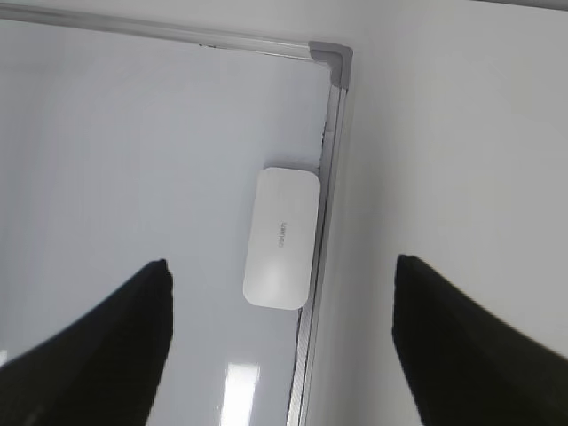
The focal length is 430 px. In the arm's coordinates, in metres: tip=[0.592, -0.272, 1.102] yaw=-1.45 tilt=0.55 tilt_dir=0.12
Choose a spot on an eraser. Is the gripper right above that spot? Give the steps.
Eraser: pixel (282, 237)
Where the gripper would land: (277, 261)
Offset right in the picture: about 0.005 m
Offset up in the picture: about 0.023 m
Picture right, in the arm's axes = (cos(yaw), sin(yaw)) = (cos(-1.45), sin(-1.45)) = (0.121, -0.993)
Picture up, in the arm's axes = (-sin(yaw), cos(yaw)) = (0.993, 0.121)
Move = offset right * picture right + offset up * picture up = 0.005 * (0.121, -0.993) + 0.023 * (0.993, 0.121) = (0.023, -0.002) m
Goal = tip + move = (0.592, -0.272) + (0.023, -0.002) = (0.615, -0.274) m
Distance to move = sqrt(0.023^2 + (-0.002)^2) = 0.023 m
Lined up (within 0.02 m)? 0.023 >= 0.02, so no
